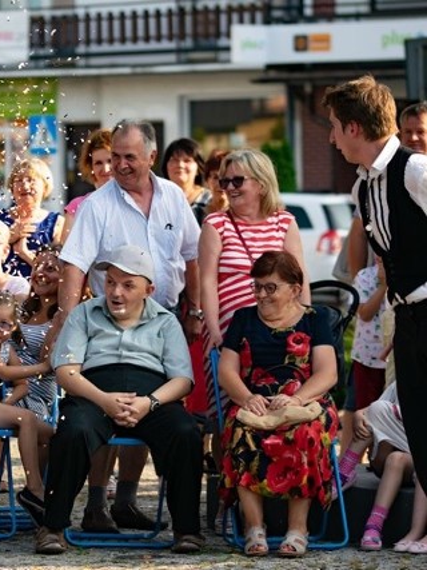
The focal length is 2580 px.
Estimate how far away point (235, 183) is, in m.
13.444
